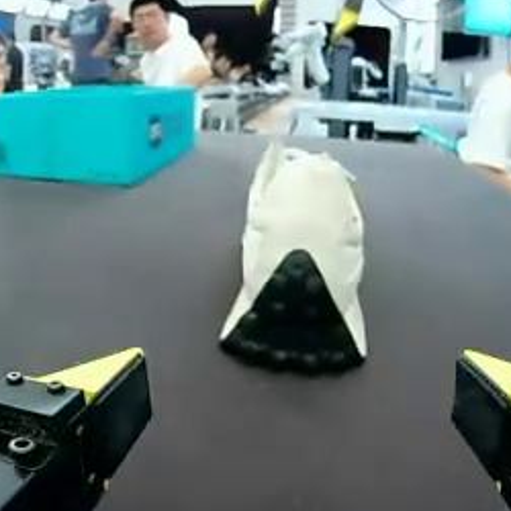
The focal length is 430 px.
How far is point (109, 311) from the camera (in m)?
0.289
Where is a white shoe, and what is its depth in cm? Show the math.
Position in the image: (297, 315)
Edges: (288, 368), (330, 159)
Size in the image = √((330 − 288)² + (368 − 159)²) = 213 px
True size ≈ 12.6 cm
Depth = focal length × true size ÷ size in the image = 430 × 12.6 ÷ 213 = 25.4 cm
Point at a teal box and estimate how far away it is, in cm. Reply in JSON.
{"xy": [97, 133], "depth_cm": 59.1}
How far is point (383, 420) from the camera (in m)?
0.209
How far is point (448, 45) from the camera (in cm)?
579.8
